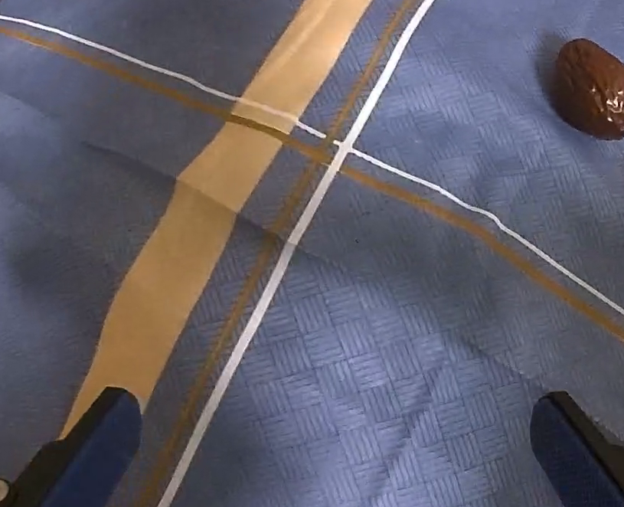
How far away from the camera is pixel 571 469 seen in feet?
0.266

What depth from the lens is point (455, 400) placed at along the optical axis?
13.8 centimetres

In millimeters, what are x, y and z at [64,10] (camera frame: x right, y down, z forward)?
(-128, -123, 193)

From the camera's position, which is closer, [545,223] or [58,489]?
[58,489]

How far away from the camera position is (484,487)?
0.130 m

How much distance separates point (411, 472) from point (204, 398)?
6.9cm

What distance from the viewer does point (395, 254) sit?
5.97 inches

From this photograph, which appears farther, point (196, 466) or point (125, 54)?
point (125, 54)

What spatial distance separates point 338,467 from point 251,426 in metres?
0.030

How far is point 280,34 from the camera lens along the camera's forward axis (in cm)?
17.7

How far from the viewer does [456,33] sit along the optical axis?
17.3 cm

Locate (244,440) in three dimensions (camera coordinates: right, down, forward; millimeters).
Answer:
(-21, 59, 138)

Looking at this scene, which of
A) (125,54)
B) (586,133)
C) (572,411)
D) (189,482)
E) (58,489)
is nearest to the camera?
(58,489)

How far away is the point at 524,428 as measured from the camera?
13.4cm

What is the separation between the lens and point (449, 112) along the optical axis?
0.164 m

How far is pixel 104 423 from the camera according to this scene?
0.086 m

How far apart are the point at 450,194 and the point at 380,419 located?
7.8 centimetres

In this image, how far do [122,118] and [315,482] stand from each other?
151 mm

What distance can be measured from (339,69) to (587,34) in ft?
0.392

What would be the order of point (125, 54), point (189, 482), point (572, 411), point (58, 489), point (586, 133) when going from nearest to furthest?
point (58, 489)
point (572, 411)
point (189, 482)
point (586, 133)
point (125, 54)

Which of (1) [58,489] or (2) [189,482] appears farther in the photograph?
(2) [189,482]

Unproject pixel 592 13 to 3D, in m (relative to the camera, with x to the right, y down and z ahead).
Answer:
(0.134, -0.116, 0.175)

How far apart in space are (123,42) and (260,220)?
110 mm
